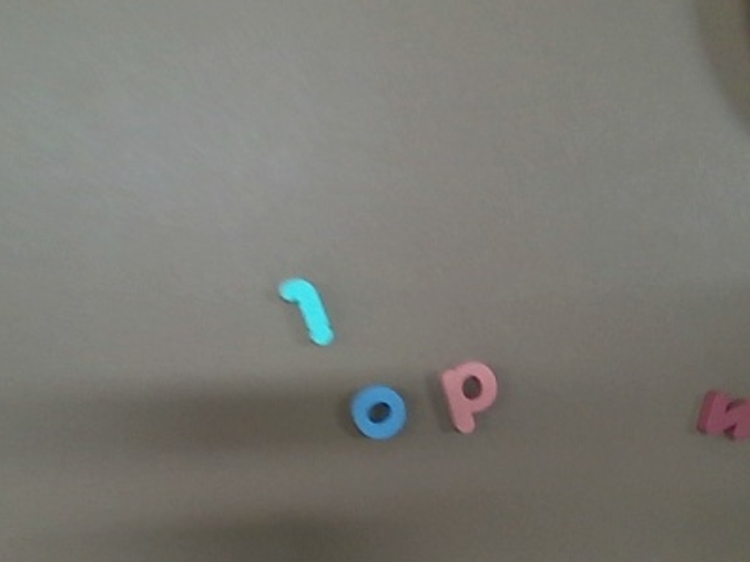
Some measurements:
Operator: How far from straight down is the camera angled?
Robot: 12 deg
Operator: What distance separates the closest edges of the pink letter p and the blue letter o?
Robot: 2.0 centimeters
